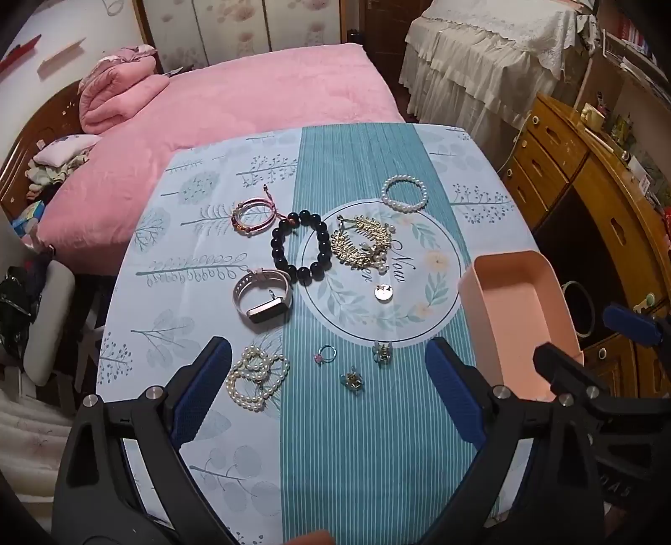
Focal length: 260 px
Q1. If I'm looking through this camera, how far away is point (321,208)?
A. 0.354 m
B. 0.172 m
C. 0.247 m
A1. A

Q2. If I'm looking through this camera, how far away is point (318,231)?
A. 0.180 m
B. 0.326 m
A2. B

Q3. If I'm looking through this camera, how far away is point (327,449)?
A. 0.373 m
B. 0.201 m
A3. B

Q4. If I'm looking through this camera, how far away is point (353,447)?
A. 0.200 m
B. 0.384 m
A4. A

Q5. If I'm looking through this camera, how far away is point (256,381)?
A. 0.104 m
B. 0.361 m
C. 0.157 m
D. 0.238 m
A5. D

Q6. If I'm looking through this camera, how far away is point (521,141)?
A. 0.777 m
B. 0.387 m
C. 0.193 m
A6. A

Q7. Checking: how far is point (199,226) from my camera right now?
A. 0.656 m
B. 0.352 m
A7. B

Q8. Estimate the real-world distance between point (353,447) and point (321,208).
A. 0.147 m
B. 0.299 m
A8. B

